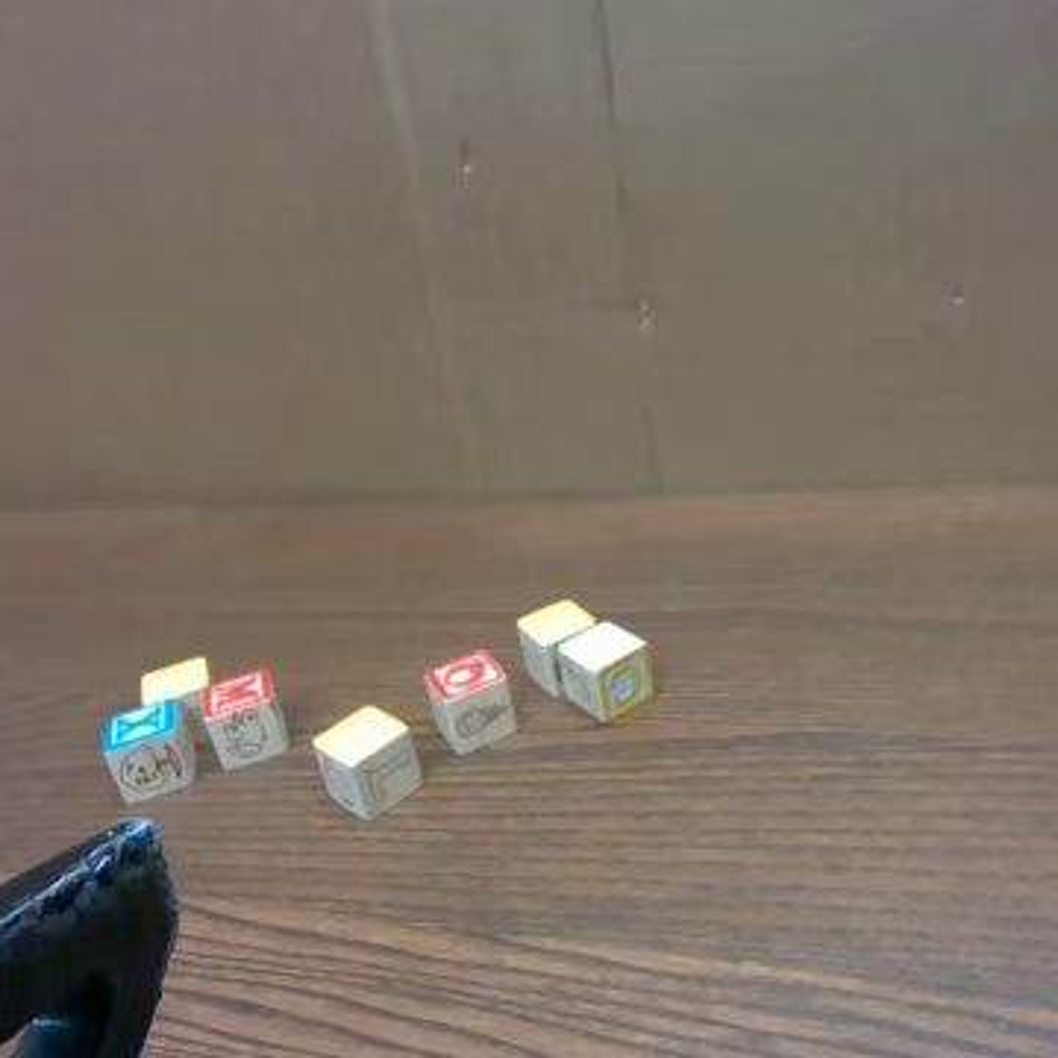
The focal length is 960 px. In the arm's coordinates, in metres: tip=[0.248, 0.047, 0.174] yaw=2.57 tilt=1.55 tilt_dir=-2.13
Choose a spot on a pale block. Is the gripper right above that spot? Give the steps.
Pale block: pixel (362, 747)
Going straight down, the gripper lands: below the image
Offset right in the image ≈ -0.133 m
Offset up in the image ≈ 0.240 m
Image right, in the arm's axes = (cos(yaw), sin(yaw)) = (cos(2.57), sin(2.57)) = (-0.841, 0.541)
Image up, in the arm's axes = (-sin(yaw), cos(yaw)) = (-0.541, -0.841)
Move = offset right × image right + offset up × image up = -0.133 × (-0.841, 0.541) + 0.240 × (-0.541, -0.841) = (-0.018, -0.274) m
Target = tip + move = (0.248, 0.047) + (-0.018, -0.274) = (0.230, -0.227) m
Length of the move = √((-0.018)² + (-0.274)²) = 0.275 m
Lined up (within 0.02 m)? 0.275 ≥ 0.02, so no
